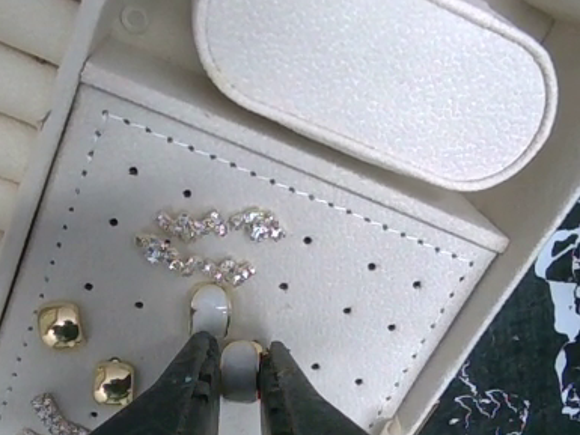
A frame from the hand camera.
- Need depth of the point at (451, 413) from the camera. In cm, please. Leave out the unit.
= 27.0
- Give me the direct distance from the point at (244, 94) to the point at (427, 360). In cm, please. Leave out the unit.
= 8.0
- distance from camera to the point at (427, 360) in cm? Leave out the unit.
= 15.7
- Find the depth of the point at (229, 143). In cm, please. Leave out the unit.
= 13.2
- If I'm looking through this camera, how far away is the point at (241, 264) in cm? Leave out the unit.
= 14.2
